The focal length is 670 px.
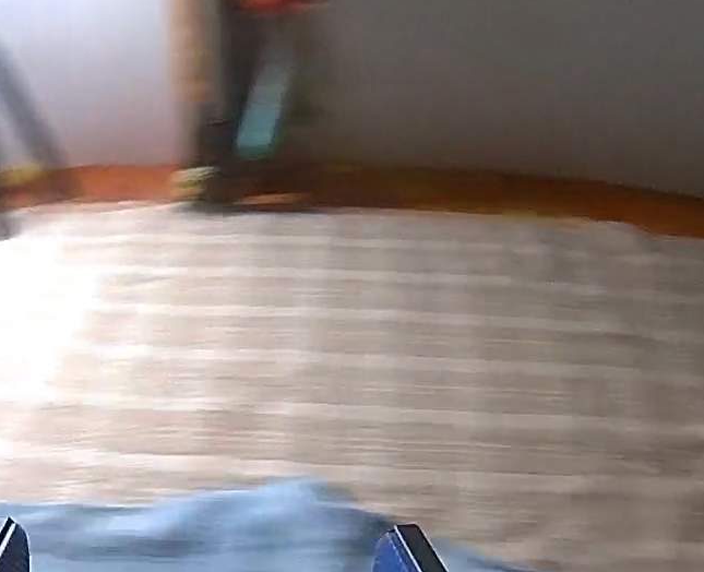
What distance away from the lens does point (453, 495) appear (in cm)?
30.1

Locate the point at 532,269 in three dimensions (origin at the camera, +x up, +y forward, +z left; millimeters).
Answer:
(13, 452, -125)

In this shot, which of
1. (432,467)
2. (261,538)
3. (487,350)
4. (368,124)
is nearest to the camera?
(261,538)

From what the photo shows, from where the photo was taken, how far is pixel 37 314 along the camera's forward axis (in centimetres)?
39.4

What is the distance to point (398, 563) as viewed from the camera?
103mm

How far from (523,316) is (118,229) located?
0.292 m

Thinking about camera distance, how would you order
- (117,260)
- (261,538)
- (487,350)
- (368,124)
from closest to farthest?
(261,538) → (487,350) → (117,260) → (368,124)

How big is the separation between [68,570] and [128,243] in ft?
0.875

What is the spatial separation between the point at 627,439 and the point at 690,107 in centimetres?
34.6

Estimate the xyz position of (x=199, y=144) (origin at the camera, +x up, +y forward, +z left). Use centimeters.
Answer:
(10.6, 48.4, 11.0)

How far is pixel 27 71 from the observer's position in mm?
504

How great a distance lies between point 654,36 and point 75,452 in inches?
20.81

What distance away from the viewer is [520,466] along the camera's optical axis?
1.041 ft

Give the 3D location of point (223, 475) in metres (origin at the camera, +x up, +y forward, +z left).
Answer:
(-0.089, 0.303, 0.059)

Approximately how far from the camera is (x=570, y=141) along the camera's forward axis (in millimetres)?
555

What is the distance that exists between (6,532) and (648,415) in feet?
1.120

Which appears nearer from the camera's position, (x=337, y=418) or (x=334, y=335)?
(x=337, y=418)

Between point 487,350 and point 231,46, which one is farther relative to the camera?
point 231,46

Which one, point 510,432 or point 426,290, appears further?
point 426,290

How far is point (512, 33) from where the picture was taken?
504mm

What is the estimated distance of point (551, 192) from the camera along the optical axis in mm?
549

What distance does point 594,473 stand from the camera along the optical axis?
1.033 ft

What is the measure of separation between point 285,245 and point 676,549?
1.029ft
